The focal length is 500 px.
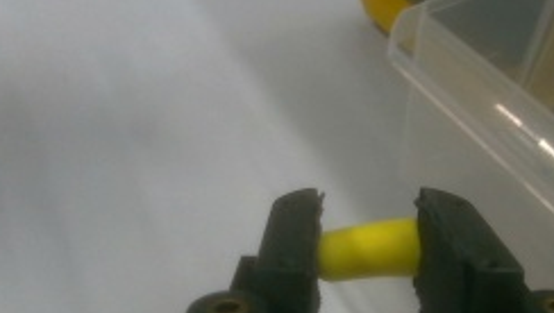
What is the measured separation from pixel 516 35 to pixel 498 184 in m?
0.065

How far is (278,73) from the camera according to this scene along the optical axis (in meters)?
0.296

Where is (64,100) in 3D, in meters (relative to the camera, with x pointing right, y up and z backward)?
(-0.116, 0.030, -0.286)

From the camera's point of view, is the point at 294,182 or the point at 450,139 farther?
the point at 294,182

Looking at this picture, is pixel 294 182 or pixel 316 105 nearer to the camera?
pixel 294 182

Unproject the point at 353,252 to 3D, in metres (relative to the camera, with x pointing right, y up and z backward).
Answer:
(0.013, -0.017, -0.084)

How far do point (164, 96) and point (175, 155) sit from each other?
4.6 centimetres

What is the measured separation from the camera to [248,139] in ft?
0.856

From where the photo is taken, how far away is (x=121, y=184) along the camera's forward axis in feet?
0.802

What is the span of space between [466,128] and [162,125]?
17.6 centimetres

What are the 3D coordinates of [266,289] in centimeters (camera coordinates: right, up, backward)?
(-0.1, -2.0, -7.2)

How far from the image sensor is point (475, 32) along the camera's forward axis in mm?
172

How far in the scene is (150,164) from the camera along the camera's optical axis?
253 mm

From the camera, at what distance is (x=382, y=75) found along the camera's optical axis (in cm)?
29.1

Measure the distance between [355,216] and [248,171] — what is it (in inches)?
2.28

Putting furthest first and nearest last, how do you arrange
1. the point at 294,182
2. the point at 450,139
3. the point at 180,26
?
the point at 180,26, the point at 294,182, the point at 450,139

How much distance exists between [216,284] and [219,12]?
0.199 m

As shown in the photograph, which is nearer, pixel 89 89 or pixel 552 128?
pixel 552 128

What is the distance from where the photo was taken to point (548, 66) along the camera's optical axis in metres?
0.194

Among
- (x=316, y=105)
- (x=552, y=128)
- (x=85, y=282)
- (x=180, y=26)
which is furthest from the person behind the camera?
(x=180, y=26)

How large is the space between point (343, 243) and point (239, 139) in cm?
18.1

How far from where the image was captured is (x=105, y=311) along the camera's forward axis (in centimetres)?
20.1

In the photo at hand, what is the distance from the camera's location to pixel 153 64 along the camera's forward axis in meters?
0.305
